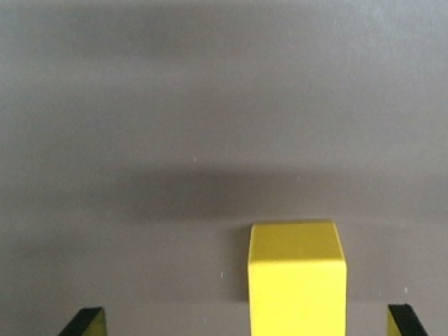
**How far is the block from where the fingertips are, in centimetres?**
7.9 cm

